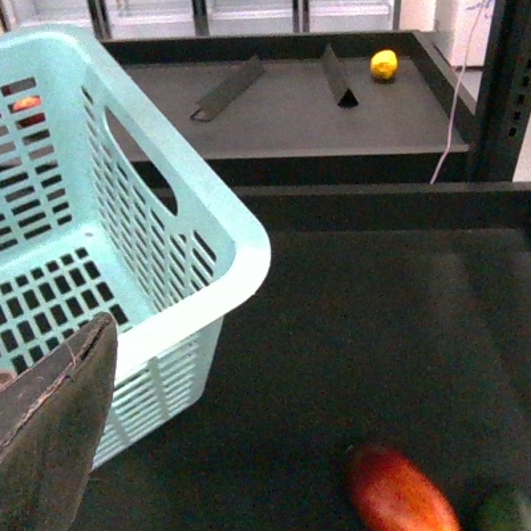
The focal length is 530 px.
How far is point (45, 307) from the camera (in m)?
0.450
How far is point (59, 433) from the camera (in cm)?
7.8
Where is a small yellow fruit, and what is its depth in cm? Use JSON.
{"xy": [382, 65], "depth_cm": 130.5}
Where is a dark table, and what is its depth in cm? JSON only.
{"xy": [422, 294], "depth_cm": 69.6}
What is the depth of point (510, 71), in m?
0.724
